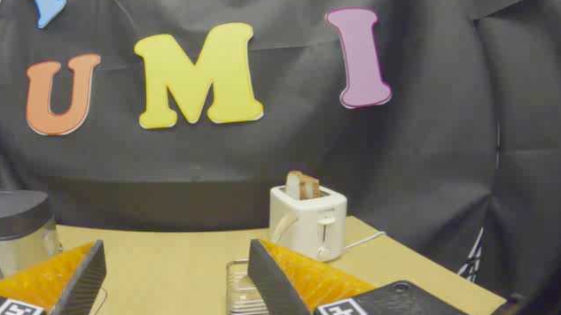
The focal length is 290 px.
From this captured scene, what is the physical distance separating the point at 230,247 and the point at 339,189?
0.35m

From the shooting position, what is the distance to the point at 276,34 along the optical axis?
751mm

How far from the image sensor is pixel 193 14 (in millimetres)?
734

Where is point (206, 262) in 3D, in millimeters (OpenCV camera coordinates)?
(-150, 270, 608)

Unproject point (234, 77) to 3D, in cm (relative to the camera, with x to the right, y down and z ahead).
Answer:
(-11.5, -24.4, 75.4)

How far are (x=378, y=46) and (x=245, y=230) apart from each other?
698mm

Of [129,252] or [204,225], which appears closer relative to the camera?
[129,252]

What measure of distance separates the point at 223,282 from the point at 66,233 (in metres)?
0.55

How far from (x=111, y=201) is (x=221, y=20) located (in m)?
0.69

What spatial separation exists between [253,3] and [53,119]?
76.6 cm

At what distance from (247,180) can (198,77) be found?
34.3cm

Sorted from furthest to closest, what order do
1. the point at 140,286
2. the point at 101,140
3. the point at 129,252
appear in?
1. the point at 101,140
2. the point at 129,252
3. the point at 140,286

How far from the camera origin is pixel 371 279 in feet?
1.66

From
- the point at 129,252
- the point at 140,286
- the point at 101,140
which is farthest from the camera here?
the point at 101,140

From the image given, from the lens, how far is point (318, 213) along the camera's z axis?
0.55 m

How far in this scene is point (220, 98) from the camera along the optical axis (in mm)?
757

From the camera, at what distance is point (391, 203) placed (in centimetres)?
82.6

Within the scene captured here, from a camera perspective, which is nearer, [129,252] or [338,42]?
[129,252]

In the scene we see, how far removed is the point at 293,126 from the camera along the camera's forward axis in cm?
77.4

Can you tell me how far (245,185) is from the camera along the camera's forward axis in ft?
2.56

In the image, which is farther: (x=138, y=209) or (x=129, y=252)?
(x=138, y=209)

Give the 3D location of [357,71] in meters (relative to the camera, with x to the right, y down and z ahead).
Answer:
(0.228, -0.256, 0.763)

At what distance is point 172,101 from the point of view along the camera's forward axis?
753 millimetres
